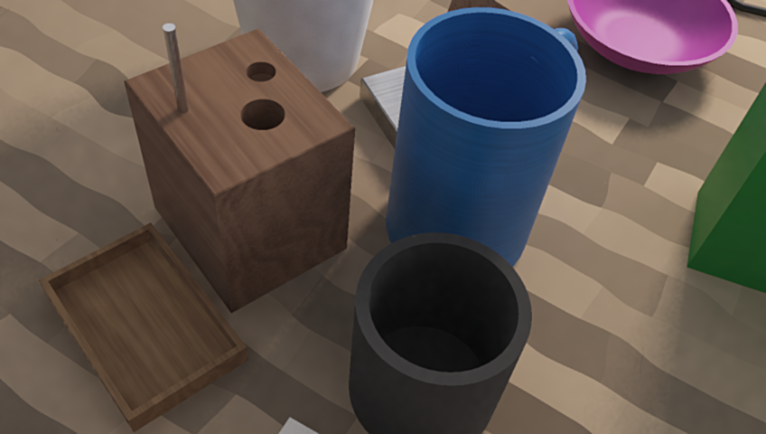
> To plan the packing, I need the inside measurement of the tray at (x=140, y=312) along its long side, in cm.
7 centimeters
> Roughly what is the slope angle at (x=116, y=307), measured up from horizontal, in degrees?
0 deg
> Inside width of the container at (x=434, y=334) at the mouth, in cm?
5 centimeters
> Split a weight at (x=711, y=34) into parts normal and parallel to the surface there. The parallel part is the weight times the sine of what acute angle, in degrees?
50 deg
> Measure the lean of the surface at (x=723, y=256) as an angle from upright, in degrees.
0 deg
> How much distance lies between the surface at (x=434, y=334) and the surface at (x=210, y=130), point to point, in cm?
12 centimeters
